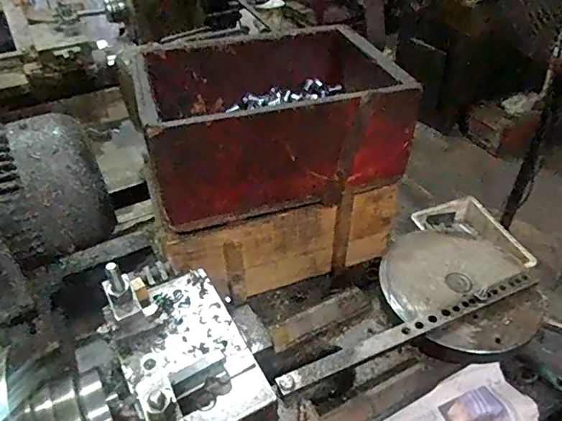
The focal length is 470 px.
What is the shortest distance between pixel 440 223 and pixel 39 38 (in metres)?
0.98

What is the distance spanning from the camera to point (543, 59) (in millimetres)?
2227

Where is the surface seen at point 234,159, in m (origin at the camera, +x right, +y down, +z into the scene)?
(-0.057, -0.062, 0.574)

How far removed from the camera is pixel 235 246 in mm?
660

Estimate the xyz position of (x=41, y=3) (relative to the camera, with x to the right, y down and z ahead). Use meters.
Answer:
(-1.236, -1.066, 2.423)

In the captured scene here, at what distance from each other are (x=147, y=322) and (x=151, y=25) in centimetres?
94.3

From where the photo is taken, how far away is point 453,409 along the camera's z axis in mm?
574

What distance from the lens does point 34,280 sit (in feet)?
2.09

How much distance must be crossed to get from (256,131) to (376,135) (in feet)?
0.57

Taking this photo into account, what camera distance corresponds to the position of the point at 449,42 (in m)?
2.35

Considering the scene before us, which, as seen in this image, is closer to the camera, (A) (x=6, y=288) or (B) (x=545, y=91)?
(A) (x=6, y=288)

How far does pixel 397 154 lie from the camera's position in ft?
2.17

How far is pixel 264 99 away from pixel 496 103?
212.6 cm

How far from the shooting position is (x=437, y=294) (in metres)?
0.56

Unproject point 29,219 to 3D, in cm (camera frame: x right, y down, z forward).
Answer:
(-30.6, 1.1, 57.2)

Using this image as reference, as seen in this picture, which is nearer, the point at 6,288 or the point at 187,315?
the point at 187,315

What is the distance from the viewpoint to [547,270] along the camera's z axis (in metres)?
1.74

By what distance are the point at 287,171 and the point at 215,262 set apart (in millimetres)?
170

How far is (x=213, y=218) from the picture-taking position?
24.30 inches

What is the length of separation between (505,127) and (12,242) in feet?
7.60

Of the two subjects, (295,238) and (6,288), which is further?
(295,238)

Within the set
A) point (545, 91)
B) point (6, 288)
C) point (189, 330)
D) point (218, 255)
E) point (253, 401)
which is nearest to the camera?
point (253, 401)

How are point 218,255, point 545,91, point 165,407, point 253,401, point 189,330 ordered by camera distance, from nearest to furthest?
point 165,407 → point 253,401 → point 189,330 → point 218,255 → point 545,91
